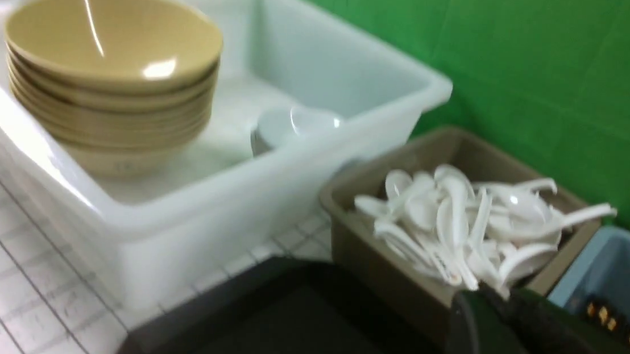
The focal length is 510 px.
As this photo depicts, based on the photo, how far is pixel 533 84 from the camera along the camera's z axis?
25.39 inches

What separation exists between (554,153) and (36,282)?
0.607 meters

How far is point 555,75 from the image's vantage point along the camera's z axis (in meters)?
0.624

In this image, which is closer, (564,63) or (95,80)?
(95,80)

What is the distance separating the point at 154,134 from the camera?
1.801 feet

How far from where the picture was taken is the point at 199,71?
21.74 inches

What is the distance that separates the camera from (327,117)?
2.351ft

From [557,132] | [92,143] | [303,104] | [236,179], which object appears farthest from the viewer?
[303,104]

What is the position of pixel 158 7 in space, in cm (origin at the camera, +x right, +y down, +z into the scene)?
(-19.1, -20.7, 63.6)

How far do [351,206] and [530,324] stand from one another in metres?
0.506

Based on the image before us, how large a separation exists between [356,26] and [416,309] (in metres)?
0.471

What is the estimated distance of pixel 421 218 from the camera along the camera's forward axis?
588mm

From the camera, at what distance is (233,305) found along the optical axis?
1.632 feet

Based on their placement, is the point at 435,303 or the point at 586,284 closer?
the point at 435,303

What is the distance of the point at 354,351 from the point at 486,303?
436 millimetres

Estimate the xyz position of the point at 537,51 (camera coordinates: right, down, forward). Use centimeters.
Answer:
(26.6, -15.0, 63.0)

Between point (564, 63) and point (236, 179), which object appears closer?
point (236, 179)

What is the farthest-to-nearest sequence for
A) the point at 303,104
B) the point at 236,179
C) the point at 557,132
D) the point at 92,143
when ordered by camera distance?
the point at 303,104, the point at 557,132, the point at 92,143, the point at 236,179

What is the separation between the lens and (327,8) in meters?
0.843

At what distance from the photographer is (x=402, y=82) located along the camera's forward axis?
0.717 meters

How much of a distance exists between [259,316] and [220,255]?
7.7cm

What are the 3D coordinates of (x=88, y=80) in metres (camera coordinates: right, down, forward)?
(-0.214, -0.092, 0.491)

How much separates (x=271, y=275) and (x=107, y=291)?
0.163 meters
